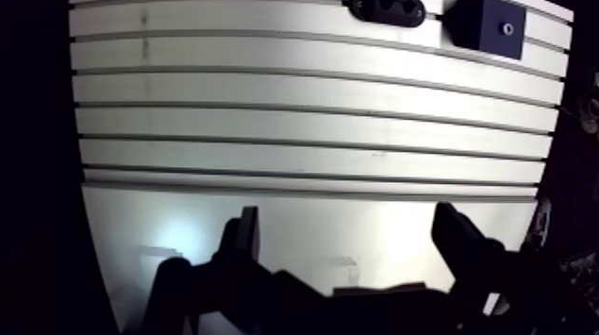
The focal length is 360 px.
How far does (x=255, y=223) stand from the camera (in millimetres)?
154

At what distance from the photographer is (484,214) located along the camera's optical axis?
565mm

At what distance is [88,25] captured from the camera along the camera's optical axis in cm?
41.8

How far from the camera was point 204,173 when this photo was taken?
1.705 feet

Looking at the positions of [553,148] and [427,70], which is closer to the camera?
[427,70]

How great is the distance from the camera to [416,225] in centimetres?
57.2

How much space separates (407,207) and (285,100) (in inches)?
10.08

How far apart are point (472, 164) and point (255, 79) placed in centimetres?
36.5

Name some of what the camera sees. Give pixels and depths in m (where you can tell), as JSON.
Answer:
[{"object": "block", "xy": [490, 27], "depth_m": 0.391}, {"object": "holder", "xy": [388, 6]}]

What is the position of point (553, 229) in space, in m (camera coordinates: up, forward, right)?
(-0.380, 1.827, 1.589)

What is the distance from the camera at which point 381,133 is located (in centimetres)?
51.3

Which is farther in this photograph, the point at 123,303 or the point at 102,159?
the point at 123,303

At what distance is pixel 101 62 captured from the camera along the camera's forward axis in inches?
17.39

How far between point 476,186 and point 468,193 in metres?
0.020

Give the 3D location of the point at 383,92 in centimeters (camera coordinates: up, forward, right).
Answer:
(10.5, 49.0, 11.8)

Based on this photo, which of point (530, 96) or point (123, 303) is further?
point (123, 303)

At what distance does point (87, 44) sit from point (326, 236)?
46.8 centimetres

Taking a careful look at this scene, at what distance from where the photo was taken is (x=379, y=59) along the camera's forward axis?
47.2 cm
